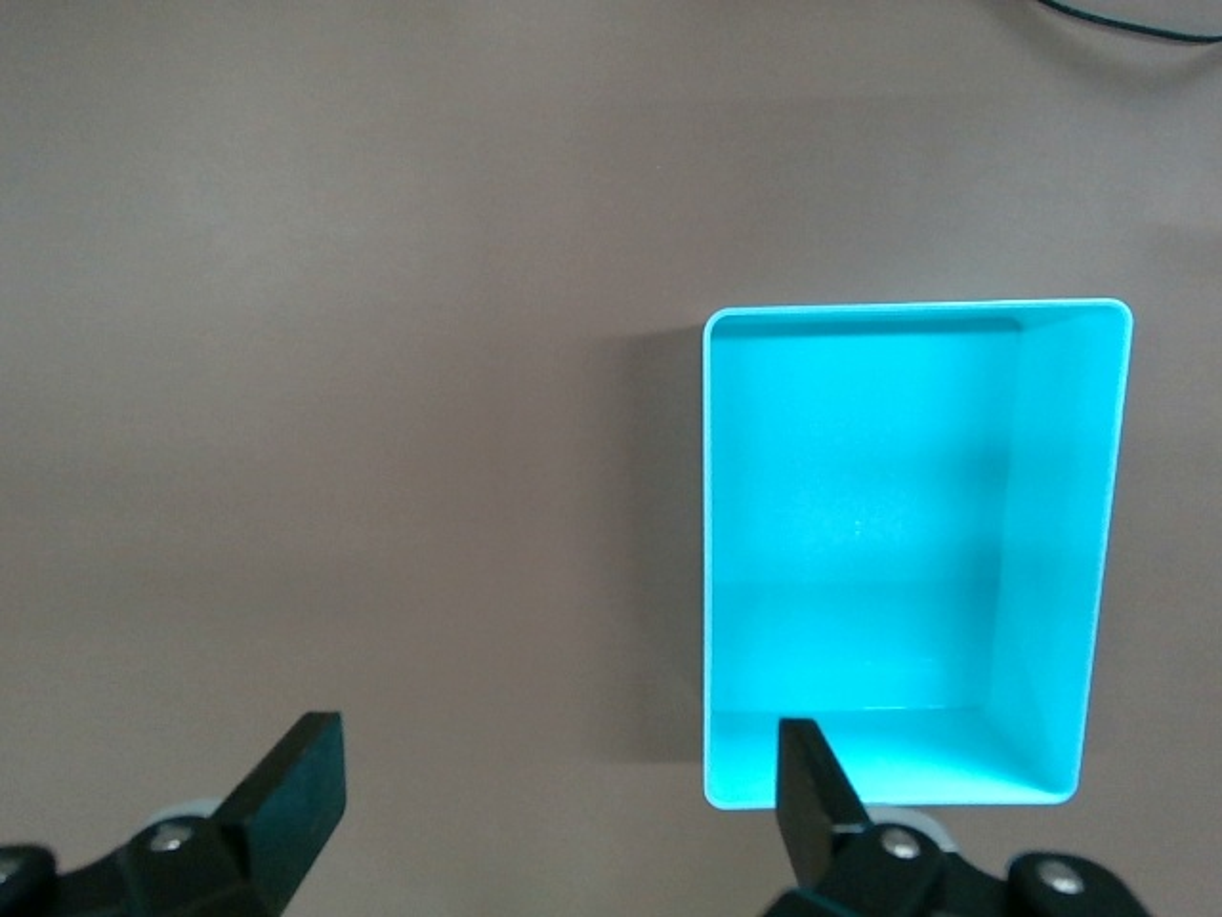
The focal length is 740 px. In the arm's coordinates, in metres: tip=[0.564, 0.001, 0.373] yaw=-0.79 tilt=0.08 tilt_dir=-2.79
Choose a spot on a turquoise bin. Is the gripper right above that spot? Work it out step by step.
Turquoise bin: pixel (909, 459)
Where the gripper would land: (611, 449)
Offset right in the picture ≈ 0.214 m
Offset up in the picture ≈ -0.008 m
Picture right, in the arm's axes = (cos(yaw), sin(yaw)) = (cos(-0.79), sin(-0.79)) = (0.704, -0.710)
Picture up, in the arm's axes = (-sin(yaw), cos(yaw)) = (0.710, 0.704)
Move = offset right × picture right + offset up × picture up = 0.214 × (0.704, -0.710) + (-0.008) × (0.710, 0.704) = (0.145, -0.158) m
Target = tip + move = (0.564, 0.001) + (0.145, -0.158) = (0.709, -0.157) m
Length of the move = √(0.145² + (-0.158)²) = 0.214 m
Lined up (within 0.02 m)? 0.214 ≥ 0.02, so no
